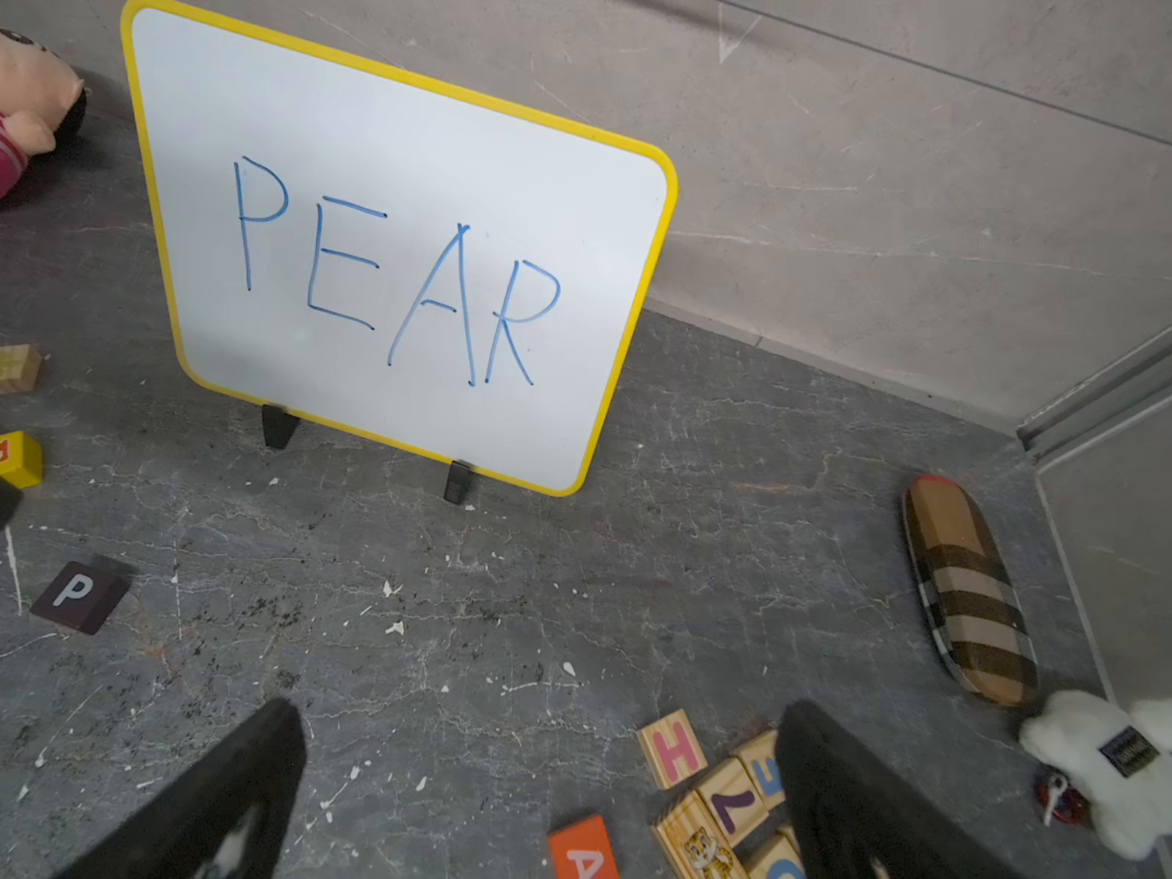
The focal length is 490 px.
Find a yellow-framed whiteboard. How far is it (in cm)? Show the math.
Location: (404, 250)
Edge pixels: (150, 202), (629, 347)
Size in the image = sqrt((629 - 150)^2 + (347 - 202)^2) = 500 px
Physical size: about 29.9 cm
Distance = focal length * physical size / size in the image = 490 * 29.9 / 500 = 29.3 cm
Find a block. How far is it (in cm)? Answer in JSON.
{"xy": [582, 852], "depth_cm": 25.4}
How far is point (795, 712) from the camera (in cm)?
9.0
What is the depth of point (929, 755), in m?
0.322
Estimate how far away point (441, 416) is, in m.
0.338
